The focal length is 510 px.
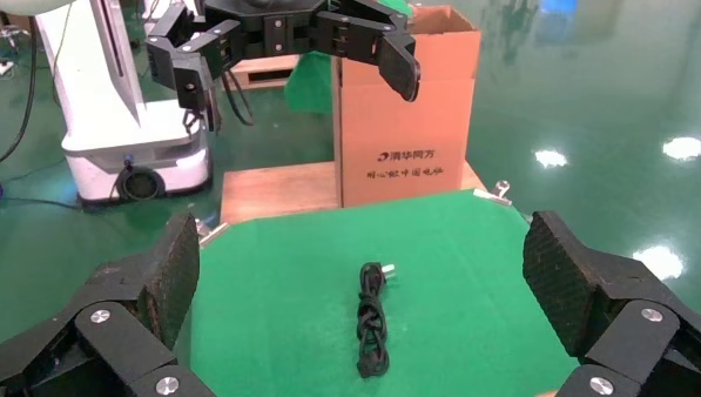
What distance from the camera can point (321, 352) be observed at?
0.711 m

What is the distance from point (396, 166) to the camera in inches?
66.11

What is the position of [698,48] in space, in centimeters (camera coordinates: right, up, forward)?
(216.2, 93.2, 325.0)

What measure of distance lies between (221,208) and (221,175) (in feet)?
0.955

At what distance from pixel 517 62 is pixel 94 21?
2.317 m

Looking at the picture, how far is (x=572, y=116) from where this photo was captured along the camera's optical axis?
8.273ft

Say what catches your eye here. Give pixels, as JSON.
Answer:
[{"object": "tall brown carton", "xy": [408, 110]}, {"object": "power cord", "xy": [370, 318]}]

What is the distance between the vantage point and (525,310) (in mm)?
780

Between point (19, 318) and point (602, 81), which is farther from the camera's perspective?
point (602, 81)

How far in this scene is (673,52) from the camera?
321.1 centimetres

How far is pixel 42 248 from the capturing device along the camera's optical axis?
1.966 metres

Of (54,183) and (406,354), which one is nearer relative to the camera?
(406,354)

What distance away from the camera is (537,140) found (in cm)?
234.4

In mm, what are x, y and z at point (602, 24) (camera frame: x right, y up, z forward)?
(1774, 1228, 3661)

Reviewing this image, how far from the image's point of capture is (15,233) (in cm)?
205.4

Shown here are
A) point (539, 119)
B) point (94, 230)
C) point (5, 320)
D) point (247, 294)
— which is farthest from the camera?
point (539, 119)

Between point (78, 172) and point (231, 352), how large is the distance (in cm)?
174.5

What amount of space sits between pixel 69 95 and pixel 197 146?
53.5cm
